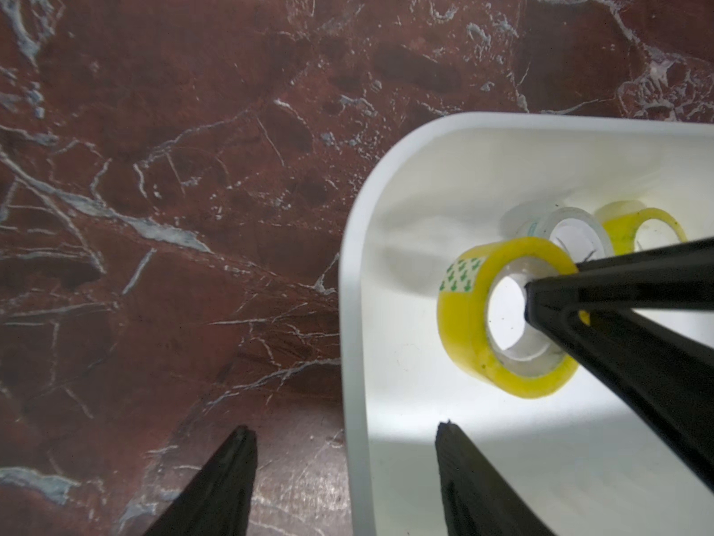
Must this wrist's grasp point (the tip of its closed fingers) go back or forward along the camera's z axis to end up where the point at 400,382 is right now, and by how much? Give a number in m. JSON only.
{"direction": "forward", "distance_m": 0.053}

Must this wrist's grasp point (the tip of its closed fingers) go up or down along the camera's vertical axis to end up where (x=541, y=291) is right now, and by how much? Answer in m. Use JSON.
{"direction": "up", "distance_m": 0.043}

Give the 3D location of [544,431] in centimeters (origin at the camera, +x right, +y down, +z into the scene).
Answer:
(10.0, 8.2, 16.6)

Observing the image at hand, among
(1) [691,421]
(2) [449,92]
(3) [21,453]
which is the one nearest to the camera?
(1) [691,421]

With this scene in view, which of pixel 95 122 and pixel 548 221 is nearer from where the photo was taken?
pixel 95 122

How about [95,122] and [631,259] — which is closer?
[631,259]

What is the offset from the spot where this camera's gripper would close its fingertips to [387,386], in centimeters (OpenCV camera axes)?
(1.8, 0.4, 5.1)

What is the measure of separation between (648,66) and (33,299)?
370 millimetres

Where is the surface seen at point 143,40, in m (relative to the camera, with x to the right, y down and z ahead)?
(-0.099, -0.099, 0.135)

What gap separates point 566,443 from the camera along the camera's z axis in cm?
16.8

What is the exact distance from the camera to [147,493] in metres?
0.12

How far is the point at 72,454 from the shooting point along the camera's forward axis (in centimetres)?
11.7

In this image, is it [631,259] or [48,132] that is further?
[48,132]

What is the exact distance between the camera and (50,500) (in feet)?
0.37

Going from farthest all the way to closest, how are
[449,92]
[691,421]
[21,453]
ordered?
[449,92] > [21,453] > [691,421]

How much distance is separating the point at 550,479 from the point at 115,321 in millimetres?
224

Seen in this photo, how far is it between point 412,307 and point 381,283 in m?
0.02

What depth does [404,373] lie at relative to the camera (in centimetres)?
15.0

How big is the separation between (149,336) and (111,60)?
0.386 ft

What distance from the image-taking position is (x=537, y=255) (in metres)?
0.11

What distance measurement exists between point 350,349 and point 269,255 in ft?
0.25

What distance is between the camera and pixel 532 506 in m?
0.16

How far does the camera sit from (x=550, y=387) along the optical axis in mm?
112

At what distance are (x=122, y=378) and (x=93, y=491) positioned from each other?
4.2 centimetres

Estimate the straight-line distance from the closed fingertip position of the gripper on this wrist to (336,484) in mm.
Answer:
64

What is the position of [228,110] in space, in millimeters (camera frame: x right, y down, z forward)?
(-62, -71, 142)

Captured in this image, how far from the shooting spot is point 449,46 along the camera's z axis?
17.5 centimetres
